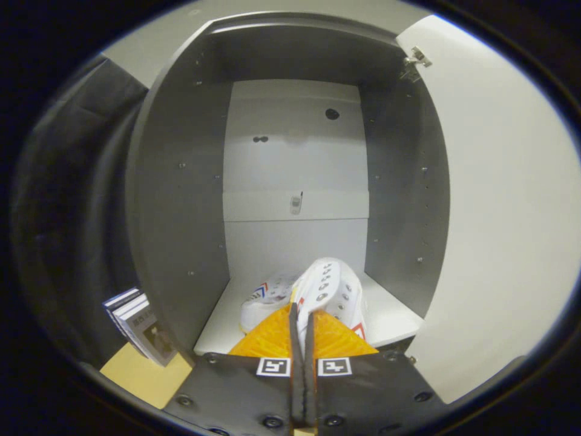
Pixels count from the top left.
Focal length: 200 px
Question: Ranking the spot at (x=243, y=289) and the spot at (x=152, y=188) by distance from the camera, which comes out farther?
Answer: spot at (x=243, y=289)

Question: What's the depth of the bottom shelf at (x=390, y=315) in this frame? [mm] Leave out the unit.
Answer: 258

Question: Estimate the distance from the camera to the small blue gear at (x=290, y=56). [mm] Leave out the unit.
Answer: not found

